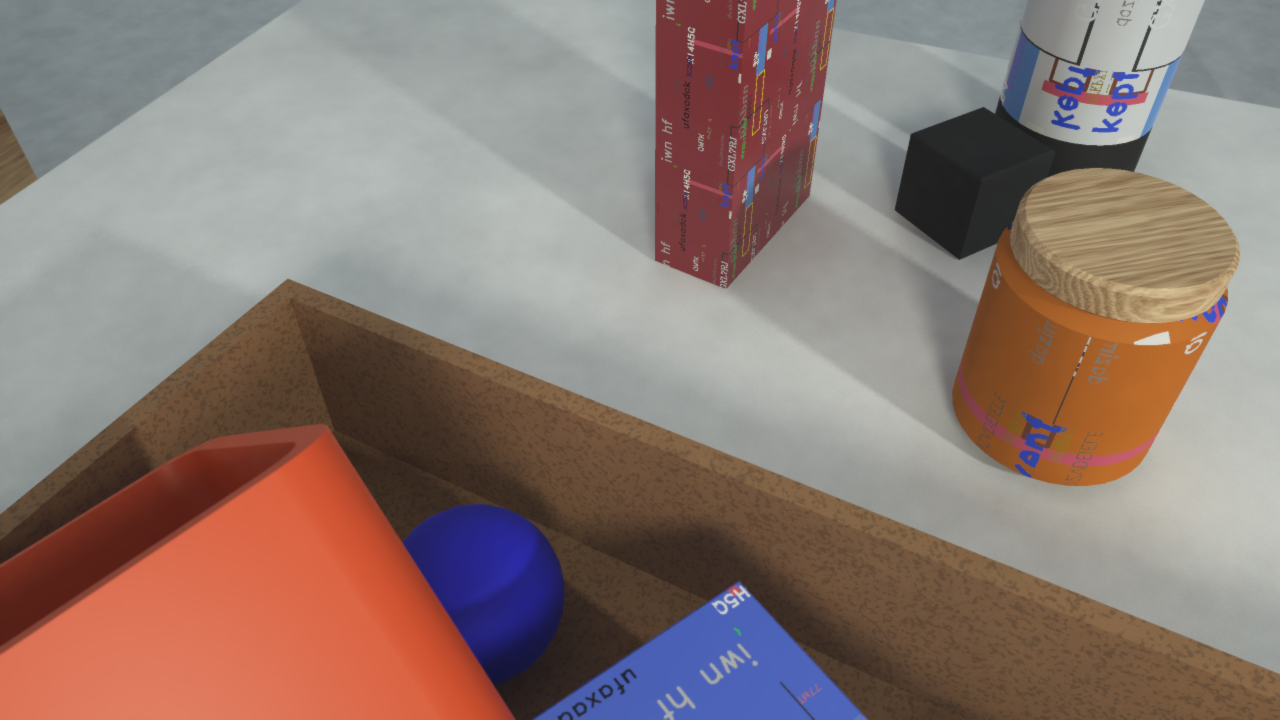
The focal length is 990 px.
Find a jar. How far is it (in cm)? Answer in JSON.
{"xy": [1092, 323], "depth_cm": 32.9}
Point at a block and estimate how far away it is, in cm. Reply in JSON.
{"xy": [969, 179], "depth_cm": 45.8}
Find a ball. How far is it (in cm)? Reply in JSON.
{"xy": [492, 583], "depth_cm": 29.3}
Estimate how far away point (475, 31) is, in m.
0.660
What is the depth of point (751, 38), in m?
0.387
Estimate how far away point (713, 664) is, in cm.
25.1
